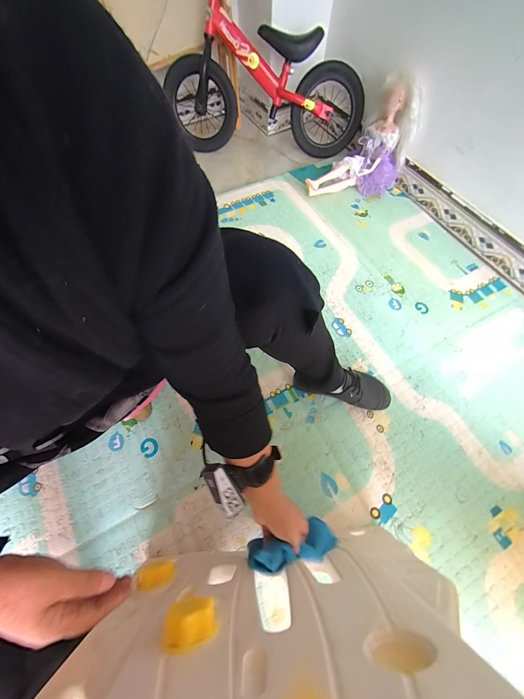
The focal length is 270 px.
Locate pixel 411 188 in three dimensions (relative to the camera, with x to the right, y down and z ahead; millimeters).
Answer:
(583, -629, 1040)

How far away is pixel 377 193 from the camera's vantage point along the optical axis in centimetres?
103.5

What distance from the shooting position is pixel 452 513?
0.592 m

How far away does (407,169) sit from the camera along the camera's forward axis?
3.381 ft

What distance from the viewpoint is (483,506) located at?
0.597 meters

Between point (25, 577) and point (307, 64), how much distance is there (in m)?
1.434

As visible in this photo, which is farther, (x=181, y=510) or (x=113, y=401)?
(x=181, y=510)

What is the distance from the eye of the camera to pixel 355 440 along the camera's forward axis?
0.656m

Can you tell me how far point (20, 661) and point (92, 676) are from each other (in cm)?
25.7

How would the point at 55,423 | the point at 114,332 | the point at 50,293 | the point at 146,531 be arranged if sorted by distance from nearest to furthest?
the point at 50,293 → the point at 114,332 → the point at 55,423 → the point at 146,531

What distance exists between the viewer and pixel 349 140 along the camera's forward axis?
1.121 m

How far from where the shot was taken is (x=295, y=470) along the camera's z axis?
624 millimetres

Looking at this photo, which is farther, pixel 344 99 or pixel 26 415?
pixel 344 99

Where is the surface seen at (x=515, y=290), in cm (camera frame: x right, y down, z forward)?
(82.7, -19.2, 86.9)

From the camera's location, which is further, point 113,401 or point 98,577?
point 113,401

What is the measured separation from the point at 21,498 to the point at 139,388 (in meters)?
0.502

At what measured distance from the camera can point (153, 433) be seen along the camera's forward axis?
65.2 cm

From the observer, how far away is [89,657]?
26.1 centimetres

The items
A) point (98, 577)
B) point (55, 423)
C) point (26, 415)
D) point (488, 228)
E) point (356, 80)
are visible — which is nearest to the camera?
point (26, 415)

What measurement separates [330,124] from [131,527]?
5.349 feet

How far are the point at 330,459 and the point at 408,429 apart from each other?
0.709 feet

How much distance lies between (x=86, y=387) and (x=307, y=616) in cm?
30.5

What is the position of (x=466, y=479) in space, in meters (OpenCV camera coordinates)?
(0.476, 0.304, 0.621)
